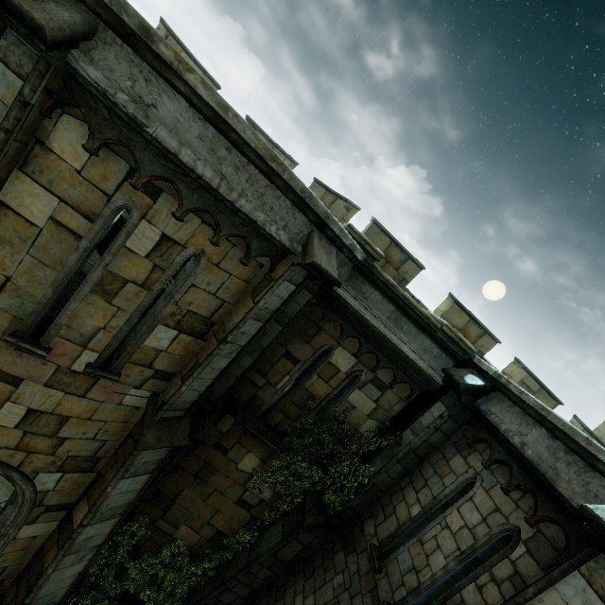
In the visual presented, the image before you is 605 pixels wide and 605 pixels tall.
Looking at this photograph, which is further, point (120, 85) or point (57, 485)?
point (57, 485)

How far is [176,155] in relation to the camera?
11.5 ft

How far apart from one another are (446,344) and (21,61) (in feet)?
25.7

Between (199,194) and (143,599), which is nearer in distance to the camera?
(199,194)

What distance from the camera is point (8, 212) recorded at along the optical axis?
3.71m

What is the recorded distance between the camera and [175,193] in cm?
392

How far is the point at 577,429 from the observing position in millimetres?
4359

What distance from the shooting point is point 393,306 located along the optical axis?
6.61 meters

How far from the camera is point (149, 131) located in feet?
11.0

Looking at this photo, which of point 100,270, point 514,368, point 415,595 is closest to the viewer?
point 100,270

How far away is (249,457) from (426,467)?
4114 mm

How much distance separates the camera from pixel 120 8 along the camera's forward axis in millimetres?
2883

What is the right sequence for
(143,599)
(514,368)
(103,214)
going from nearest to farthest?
1. (103,214)
2. (143,599)
3. (514,368)

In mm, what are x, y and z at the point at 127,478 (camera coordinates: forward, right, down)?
(5676, -3290, 3308)

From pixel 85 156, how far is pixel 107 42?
1210mm

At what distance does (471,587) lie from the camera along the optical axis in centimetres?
439

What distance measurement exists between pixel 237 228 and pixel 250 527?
7.77 m

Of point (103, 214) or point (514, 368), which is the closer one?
point (103, 214)

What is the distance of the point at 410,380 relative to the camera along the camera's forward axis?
7.10 metres

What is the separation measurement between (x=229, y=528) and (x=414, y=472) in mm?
5009

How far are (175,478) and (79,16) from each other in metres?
8.49

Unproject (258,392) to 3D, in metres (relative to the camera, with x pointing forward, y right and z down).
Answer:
(7.21, -1.05, 2.15)

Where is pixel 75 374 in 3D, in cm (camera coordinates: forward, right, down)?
(469, -353, 112)
